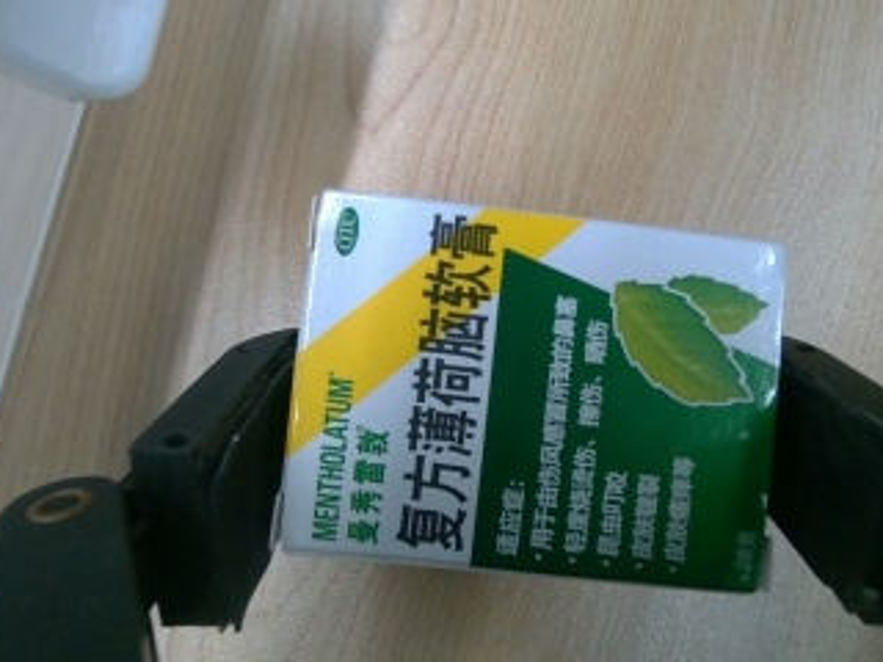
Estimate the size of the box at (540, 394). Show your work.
True size ≈ 5.6 cm
Edges: (296, 368), (774, 420)
Apparent size = √((774 - 296)² + (420 - 368)²) = 481 px
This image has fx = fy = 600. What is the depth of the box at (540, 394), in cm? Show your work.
Distance from the camera = focal length × true size / apparent size = 600 × 5.6 / 481 = 7.0 cm
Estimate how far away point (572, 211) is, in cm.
12.0
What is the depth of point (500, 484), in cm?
7.5
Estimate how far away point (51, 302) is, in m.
0.115
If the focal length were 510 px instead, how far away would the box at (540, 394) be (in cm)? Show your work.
Distance from the camera = focal length × true size / apparent size = 510 × 5.6 / 481 = 5.9 cm
